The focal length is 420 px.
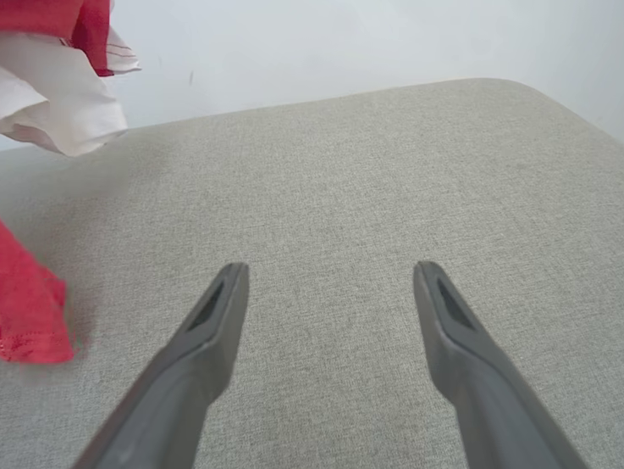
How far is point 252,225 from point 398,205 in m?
0.10

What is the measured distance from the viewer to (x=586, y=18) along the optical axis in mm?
599

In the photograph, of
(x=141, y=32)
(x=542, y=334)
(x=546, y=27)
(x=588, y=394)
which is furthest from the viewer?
(x=546, y=27)

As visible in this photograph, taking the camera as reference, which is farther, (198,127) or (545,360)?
(198,127)

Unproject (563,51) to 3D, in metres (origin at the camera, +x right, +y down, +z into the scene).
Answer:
(0.404, -0.295, 0.628)

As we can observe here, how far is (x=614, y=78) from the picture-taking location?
0.66 m

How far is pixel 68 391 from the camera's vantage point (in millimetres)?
217

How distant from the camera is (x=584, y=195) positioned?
11.55 inches

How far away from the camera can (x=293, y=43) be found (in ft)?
1.92

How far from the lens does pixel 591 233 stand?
0.26m

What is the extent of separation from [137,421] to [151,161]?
34.8cm

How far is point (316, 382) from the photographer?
0.688 feet

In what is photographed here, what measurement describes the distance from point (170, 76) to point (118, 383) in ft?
1.62

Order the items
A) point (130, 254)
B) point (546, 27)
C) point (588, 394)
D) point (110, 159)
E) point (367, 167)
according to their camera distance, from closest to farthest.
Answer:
point (588, 394)
point (130, 254)
point (367, 167)
point (110, 159)
point (546, 27)

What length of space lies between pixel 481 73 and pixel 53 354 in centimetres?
66.0

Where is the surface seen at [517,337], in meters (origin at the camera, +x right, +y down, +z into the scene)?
(0.110, 0.055, 0.215)

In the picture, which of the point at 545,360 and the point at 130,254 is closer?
the point at 545,360

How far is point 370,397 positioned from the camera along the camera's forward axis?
0.20 m

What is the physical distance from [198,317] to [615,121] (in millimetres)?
885

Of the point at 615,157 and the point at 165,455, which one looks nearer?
the point at 165,455

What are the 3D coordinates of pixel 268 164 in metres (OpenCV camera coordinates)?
(-0.036, -0.058, 0.351)

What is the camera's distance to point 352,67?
614 millimetres

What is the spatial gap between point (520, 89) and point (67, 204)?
0.48 meters
